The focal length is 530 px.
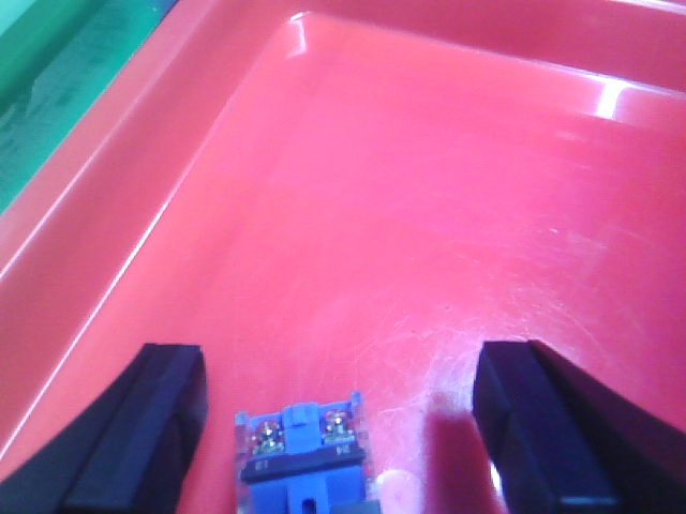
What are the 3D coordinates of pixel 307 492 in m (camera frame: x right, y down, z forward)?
(-0.007, 0.051, 0.108)

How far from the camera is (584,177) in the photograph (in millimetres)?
192

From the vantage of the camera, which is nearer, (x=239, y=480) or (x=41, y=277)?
(x=239, y=480)

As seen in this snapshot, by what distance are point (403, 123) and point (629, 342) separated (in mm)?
109

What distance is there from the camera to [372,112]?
21.0 centimetres

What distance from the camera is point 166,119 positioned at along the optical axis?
18.4 centimetres

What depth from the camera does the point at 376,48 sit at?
0.228 meters

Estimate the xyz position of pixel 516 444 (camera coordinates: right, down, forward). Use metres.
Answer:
(0.029, 0.034, 0.088)

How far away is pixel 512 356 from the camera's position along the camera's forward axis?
0.105 meters

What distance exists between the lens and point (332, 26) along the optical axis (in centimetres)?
23.4

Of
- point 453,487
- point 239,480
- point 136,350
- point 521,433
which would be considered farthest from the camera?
point 136,350

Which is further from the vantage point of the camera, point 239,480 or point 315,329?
point 315,329

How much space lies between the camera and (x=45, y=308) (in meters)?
0.156

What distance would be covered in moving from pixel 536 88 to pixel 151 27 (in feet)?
0.562

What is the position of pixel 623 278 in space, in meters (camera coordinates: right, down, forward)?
(0.091, 0.013, 0.172)

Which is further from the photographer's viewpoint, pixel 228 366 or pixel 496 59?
pixel 496 59

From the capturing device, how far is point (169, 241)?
0.183m

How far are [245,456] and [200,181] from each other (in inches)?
4.39

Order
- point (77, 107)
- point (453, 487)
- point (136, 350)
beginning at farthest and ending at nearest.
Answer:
point (77, 107)
point (136, 350)
point (453, 487)

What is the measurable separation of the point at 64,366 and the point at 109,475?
9.8 centimetres

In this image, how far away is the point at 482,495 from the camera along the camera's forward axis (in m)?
0.142

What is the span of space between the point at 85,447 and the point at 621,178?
185 millimetres

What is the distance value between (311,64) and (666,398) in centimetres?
17.5
